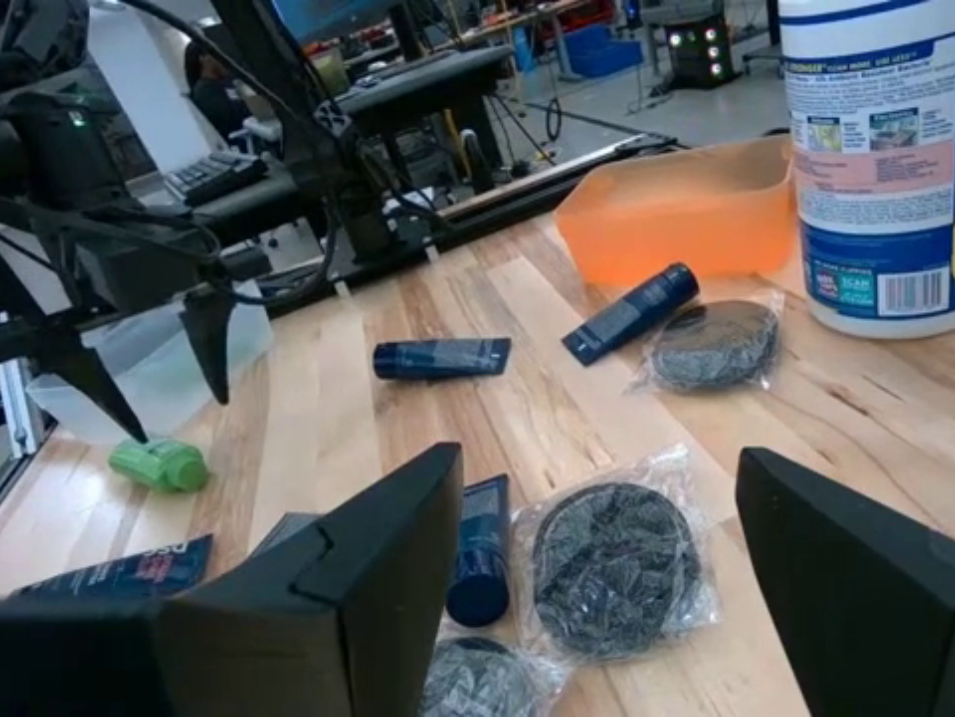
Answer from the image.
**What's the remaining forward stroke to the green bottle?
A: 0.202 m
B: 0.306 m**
B

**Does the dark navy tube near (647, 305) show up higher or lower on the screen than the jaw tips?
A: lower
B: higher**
B

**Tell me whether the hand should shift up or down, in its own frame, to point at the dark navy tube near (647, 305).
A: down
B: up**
A

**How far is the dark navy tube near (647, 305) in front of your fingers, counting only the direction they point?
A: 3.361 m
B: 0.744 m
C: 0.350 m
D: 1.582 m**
C

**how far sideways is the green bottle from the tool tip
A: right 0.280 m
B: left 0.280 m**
B

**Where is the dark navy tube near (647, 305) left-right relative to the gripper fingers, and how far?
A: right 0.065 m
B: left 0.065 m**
A

